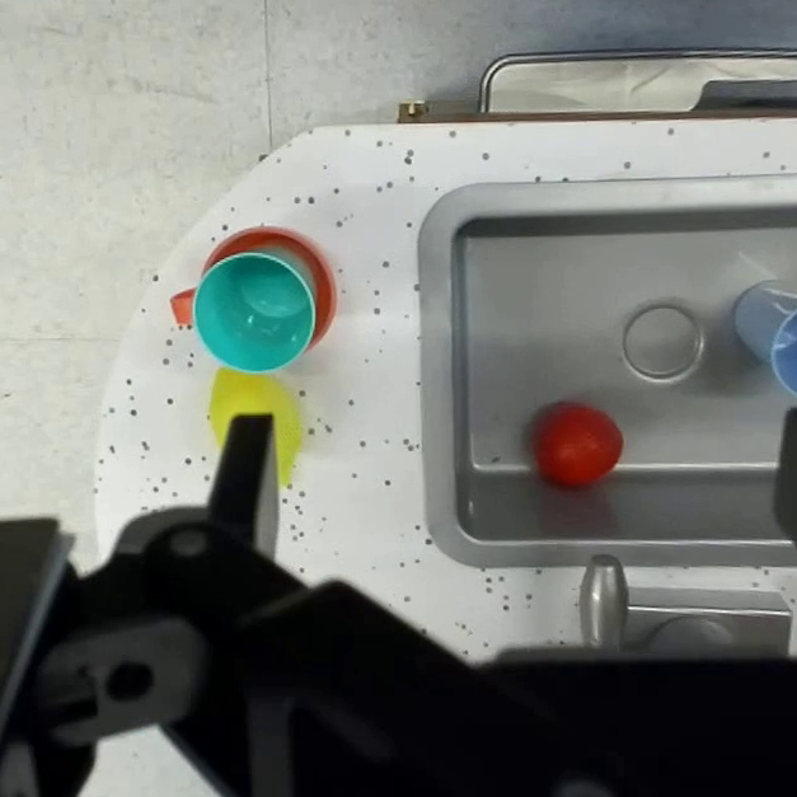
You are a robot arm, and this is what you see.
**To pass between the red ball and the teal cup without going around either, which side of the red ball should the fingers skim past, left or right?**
left

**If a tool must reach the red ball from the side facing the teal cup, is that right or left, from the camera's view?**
left

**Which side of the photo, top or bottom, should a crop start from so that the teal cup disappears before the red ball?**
top

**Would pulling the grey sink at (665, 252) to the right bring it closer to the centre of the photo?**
no

